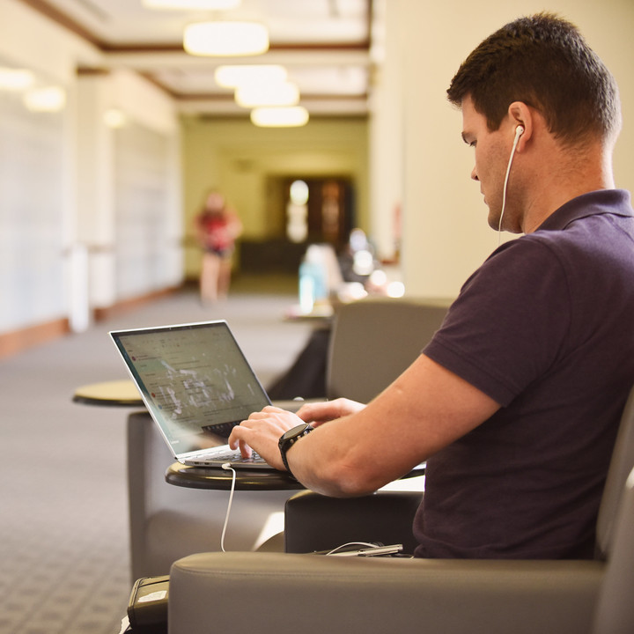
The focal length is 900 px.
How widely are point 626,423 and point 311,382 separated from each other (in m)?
3.79

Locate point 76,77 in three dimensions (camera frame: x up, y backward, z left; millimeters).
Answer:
(3006, -11281, 3017)

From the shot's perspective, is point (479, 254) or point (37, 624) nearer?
point (37, 624)

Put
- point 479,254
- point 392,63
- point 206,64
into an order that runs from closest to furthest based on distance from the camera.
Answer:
1. point 479,254
2. point 392,63
3. point 206,64

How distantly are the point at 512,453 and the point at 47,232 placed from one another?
929 cm

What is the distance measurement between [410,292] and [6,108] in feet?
19.3

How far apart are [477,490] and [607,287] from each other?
0.34 m

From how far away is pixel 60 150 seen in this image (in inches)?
404

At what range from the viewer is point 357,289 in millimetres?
7016

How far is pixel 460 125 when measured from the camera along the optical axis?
349cm

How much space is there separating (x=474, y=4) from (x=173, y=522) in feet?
7.07

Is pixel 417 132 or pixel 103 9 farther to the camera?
pixel 103 9

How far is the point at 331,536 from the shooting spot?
5.78 ft

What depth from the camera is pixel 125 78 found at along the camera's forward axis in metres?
12.8

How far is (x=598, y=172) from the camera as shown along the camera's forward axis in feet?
4.25

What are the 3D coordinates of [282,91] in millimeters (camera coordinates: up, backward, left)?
(3018, -12031, 465)

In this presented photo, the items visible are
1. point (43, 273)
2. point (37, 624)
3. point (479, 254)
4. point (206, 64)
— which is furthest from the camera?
point (206, 64)

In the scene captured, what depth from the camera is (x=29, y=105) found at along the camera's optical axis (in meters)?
9.12

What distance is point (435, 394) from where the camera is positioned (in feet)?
3.88

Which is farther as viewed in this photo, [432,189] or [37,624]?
[432,189]

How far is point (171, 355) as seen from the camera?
1.79m

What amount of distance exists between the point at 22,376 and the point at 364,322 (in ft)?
17.8

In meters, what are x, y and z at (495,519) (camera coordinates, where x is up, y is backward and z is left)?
(-0.28, -1.26, -0.25)
